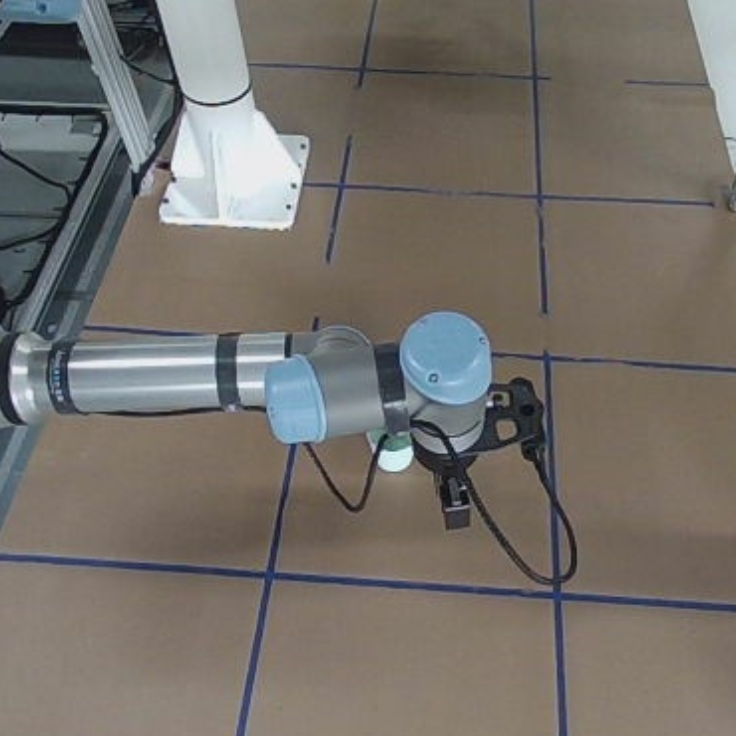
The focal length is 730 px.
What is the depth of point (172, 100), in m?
1.335
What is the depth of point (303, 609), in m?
0.998
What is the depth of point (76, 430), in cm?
115.2
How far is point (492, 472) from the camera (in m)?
1.110
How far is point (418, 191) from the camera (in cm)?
147.5
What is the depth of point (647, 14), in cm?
186.2
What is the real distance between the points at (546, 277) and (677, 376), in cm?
29.5
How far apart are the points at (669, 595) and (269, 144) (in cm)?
104.1
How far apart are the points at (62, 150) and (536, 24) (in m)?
1.778
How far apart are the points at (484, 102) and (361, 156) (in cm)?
32.9
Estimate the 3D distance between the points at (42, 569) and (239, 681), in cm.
32.9
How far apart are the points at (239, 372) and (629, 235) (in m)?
0.935
